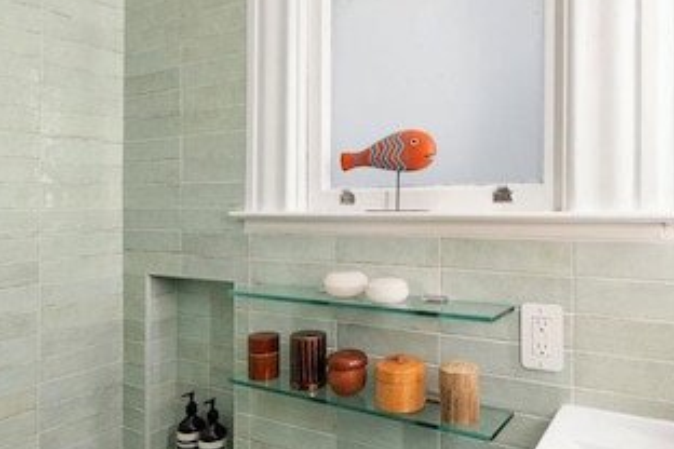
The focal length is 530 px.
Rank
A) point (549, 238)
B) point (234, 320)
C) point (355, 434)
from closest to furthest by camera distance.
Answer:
point (549, 238) < point (355, 434) < point (234, 320)

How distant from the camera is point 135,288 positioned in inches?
66.9

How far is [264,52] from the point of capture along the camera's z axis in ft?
4.50

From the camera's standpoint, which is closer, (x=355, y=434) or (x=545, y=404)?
(x=545, y=404)

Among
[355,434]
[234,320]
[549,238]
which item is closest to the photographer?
[549,238]

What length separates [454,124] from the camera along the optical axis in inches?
48.0

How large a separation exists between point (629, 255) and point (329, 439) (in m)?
0.82

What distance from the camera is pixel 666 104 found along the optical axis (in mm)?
915

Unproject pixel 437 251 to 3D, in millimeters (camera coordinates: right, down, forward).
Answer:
(228, 57, 1155)

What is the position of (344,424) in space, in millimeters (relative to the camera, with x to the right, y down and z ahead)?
(26, 478, 1295)

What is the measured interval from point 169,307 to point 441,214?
3.32 feet

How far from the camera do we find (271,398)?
1.43 m

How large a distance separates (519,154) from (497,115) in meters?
0.10

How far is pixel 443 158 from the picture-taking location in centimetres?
123

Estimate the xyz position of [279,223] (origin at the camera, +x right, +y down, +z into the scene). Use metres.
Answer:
(-0.14, -0.01, 1.37)

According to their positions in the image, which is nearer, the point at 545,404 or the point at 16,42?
the point at 545,404

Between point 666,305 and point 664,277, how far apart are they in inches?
2.0

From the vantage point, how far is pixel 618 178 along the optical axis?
941 mm

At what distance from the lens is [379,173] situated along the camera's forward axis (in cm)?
132

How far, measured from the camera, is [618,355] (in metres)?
0.95

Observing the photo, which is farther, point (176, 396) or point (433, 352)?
point (176, 396)

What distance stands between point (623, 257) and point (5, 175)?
4.93 feet

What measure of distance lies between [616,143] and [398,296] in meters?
0.52
